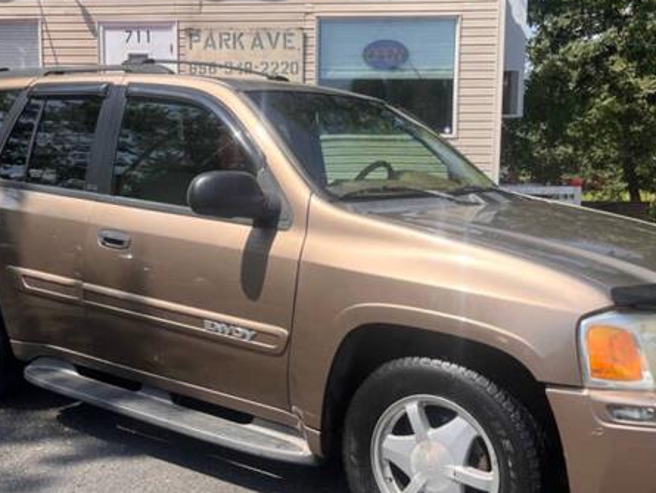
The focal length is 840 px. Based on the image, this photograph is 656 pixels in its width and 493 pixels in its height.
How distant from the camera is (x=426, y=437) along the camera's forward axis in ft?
10.1

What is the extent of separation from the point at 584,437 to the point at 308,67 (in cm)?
823

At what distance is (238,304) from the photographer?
3493 millimetres

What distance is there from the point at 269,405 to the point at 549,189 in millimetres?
7568

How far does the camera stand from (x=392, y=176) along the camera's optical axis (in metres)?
3.94

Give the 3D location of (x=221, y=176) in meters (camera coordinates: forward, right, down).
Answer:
(3.30, -0.42, -0.28)

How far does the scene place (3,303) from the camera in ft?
14.8

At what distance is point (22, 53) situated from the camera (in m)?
11.0

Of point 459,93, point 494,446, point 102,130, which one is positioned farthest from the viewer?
point 459,93

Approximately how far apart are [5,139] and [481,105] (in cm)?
670

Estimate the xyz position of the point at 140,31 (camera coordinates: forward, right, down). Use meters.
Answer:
(10.63, -2.37, -2.71)

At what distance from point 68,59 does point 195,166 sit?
7.86 meters

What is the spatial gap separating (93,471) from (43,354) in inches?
30.6

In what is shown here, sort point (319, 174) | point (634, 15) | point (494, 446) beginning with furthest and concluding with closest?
point (634, 15), point (319, 174), point (494, 446)

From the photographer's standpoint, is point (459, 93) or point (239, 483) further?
point (459, 93)

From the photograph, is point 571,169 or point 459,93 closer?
point 459,93

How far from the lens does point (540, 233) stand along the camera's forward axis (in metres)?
3.27

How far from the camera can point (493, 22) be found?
9.84 m

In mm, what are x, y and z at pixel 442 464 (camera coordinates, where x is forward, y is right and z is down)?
(3035, 416, 786)

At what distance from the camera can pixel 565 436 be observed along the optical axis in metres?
2.74

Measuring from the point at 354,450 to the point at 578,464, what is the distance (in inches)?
35.0

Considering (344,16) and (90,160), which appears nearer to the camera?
(90,160)

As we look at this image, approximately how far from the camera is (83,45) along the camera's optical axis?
425 inches
